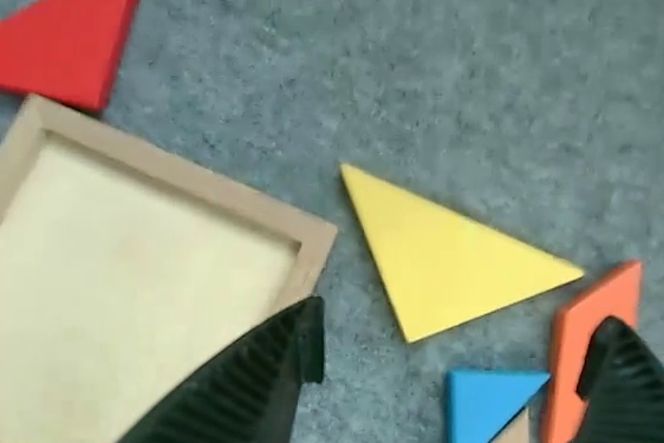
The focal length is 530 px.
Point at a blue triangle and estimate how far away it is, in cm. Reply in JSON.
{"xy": [477, 406], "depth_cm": 17.8}
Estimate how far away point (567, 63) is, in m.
0.212
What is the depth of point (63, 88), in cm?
19.1
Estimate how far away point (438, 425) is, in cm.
18.4
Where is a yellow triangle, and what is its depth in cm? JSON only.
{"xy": [440, 253], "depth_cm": 18.9}
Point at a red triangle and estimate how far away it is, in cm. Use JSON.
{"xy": [67, 34], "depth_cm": 19.4}
